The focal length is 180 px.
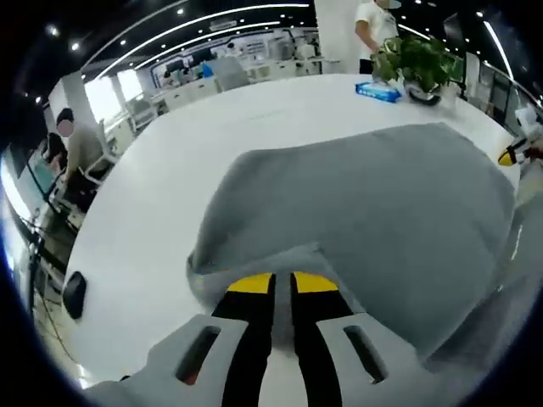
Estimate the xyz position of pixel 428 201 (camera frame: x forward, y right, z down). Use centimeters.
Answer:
(18.8, 20.9, 0.6)

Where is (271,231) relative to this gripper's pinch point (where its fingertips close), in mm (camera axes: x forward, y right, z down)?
(74, -6, -13)

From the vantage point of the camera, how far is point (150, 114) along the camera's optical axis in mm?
1989

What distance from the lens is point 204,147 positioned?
15.29 inches

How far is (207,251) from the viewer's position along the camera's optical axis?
17.9 cm

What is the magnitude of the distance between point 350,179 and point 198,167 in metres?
0.27

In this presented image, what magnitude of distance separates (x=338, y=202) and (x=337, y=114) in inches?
12.93

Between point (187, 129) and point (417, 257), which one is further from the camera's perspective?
point (187, 129)

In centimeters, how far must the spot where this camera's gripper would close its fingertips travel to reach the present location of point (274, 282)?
2.5

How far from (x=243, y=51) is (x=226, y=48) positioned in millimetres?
637

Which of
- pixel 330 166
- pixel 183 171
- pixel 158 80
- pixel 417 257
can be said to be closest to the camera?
pixel 417 257

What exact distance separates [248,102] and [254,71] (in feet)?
7.70

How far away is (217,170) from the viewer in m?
0.30

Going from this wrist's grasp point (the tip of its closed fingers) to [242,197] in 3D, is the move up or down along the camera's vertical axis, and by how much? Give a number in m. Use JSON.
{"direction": "up", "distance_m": 0.051}

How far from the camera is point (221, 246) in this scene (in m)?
0.19

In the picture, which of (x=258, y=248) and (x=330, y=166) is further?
(x=330, y=166)

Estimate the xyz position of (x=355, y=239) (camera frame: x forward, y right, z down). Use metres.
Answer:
(0.174, 0.081, 0.044)

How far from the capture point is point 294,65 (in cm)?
222.5

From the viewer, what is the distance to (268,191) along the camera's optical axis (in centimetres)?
24.6

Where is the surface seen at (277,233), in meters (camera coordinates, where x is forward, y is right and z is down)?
(0.195, -0.001, 0.040)

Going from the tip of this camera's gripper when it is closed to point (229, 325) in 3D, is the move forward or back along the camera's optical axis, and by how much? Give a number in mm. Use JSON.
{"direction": "back", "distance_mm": 67}

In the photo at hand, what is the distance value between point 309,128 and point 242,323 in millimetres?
388

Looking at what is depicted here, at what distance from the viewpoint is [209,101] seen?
2.640ft

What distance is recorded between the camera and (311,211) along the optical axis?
210 millimetres

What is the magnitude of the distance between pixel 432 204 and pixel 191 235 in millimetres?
328

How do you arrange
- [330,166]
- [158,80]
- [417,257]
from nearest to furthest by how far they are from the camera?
[417,257], [330,166], [158,80]

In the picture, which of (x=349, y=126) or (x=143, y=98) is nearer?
(x=349, y=126)
